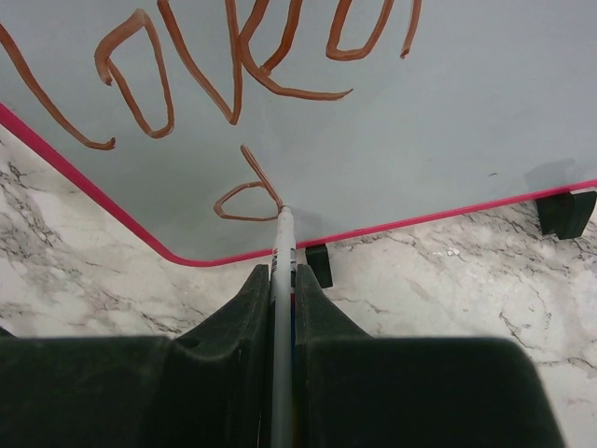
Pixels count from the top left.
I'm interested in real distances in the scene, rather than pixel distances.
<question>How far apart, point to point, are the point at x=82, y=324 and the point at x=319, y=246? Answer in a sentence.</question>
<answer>Measured in 3D, the distance from the point at x=82, y=324 to the point at x=319, y=246 is 7.1 in.</answer>
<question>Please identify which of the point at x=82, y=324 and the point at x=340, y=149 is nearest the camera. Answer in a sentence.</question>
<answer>The nearer to the camera, of the point at x=82, y=324 and the point at x=340, y=149, is the point at x=340, y=149.</answer>
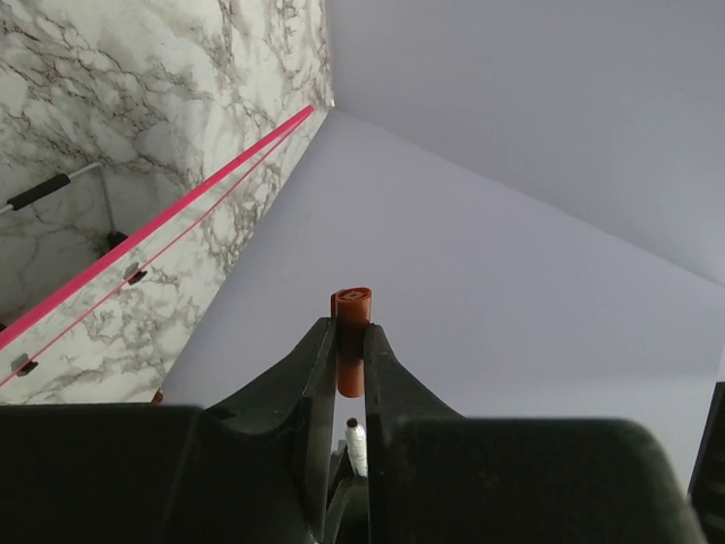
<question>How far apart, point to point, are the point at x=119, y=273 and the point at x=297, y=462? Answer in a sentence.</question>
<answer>Measured in 3D, the distance from the point at x=119, y=273 to the point at x=297, y=462 is 22.4 in.</answer>
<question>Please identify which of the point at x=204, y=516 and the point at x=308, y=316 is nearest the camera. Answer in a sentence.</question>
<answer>The nearer to the camera, of the point at x=204, y=516 and the point at x=308, y=316, is the point at x=204, y=516.</answer>
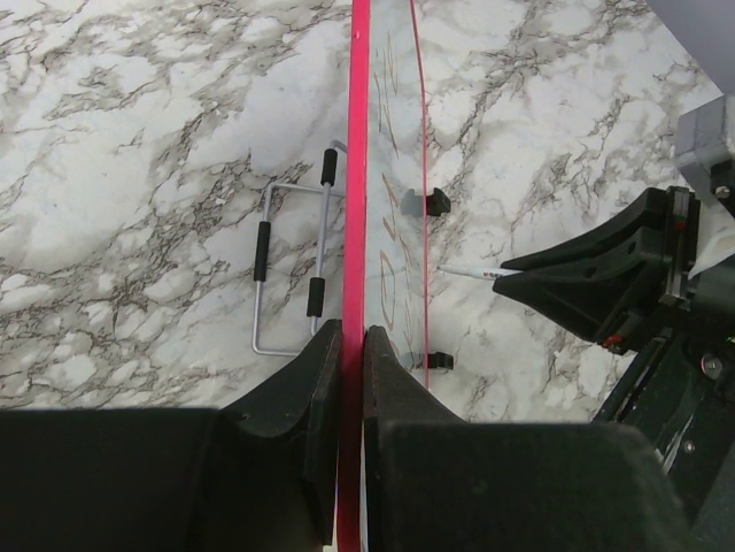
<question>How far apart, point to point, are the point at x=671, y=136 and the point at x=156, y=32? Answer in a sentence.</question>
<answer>Measured in 3D, the distance from the point at x=671, y=136 to the point at x=156, y=32 is 24.2 in.</answer>
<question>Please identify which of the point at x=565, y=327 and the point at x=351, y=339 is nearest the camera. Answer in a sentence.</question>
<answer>The nearer to the camera, of the point at x=565, y=327 and the point at x=351, y=339, is the point at x=351, y=339.</answer>
